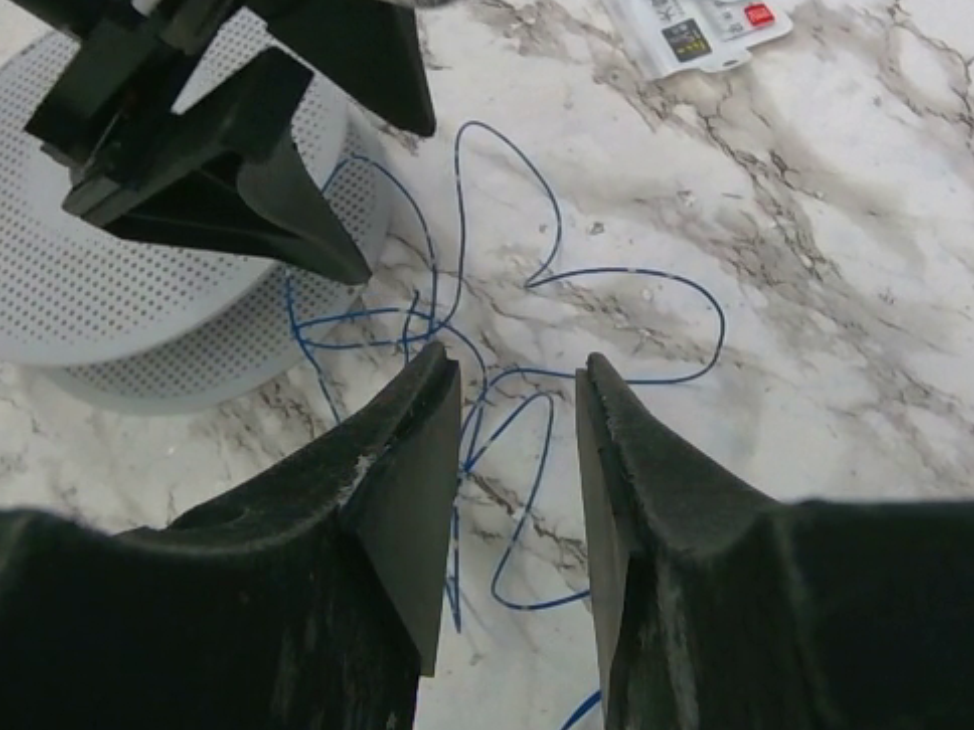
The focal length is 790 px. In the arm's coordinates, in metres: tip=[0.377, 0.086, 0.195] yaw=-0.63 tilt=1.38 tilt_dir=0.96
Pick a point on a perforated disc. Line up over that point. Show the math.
Perforated disc: at (37, 288)
Spot straight below the gripper: (581, 545)
Offset right in the image ~ -0.212 m
Offset up in the image ~ 0.093 m
Image right, in the arm's axes = (cos(yaw), sin(yaw)) = (cos(-0.63), sin(-0.63)) = (0.808, -0.589)
Image up, in the arm's axes = (-sin(yaw), cos(yaw)) = (0.589, 0.808)
Move = offset right * image right + offset up * image up = -0.212 * (0.808, -0.589) + 0.093 * (0.589, 0.808) = (-0.117, 0.200) m
Goal = tip + move = (0.377, 0.086) + (-0.117, 0.200) = (0.260, 0.286) m
Length of the move = sqrt((-0.117)**2 + 0.200**2) = 0.232 m
Lined up before the move (within 0.02 m)? 0.232 >= 0.02, so no
